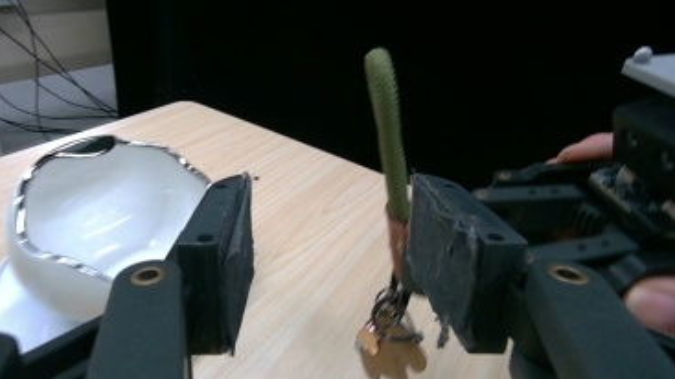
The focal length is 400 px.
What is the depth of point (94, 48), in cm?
171.8
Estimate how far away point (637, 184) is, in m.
0.171
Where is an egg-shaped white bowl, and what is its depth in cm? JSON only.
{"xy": [109, 194], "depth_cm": 31.0}
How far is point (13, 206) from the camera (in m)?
0.233
